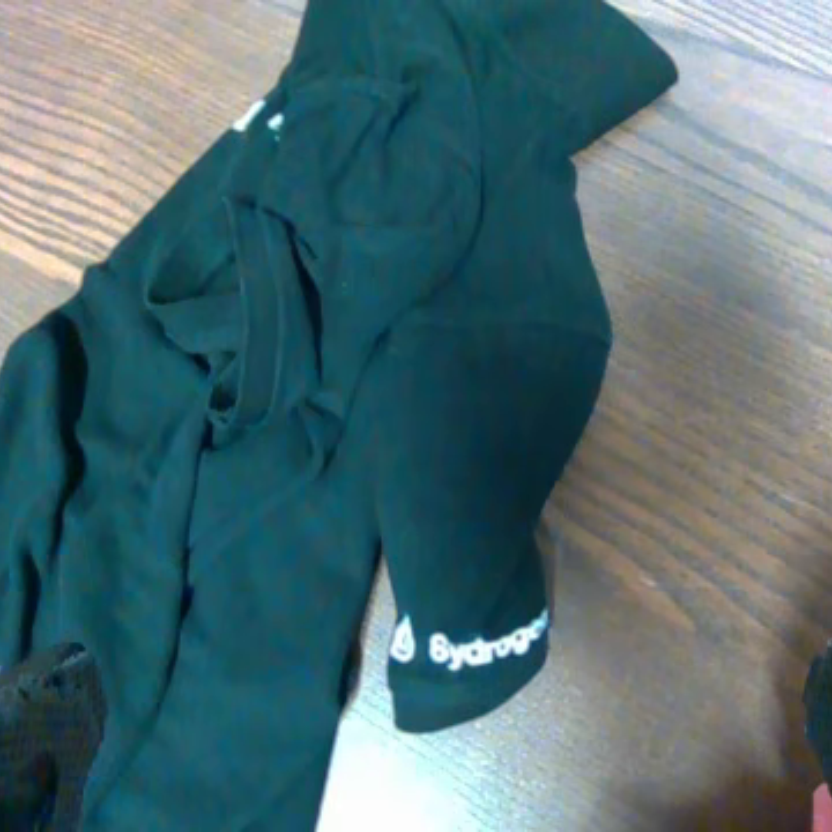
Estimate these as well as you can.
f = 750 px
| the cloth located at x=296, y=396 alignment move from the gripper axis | left: 6.4 cm, down: 5.2 cm |
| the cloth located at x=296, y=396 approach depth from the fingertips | 20.1 cm |
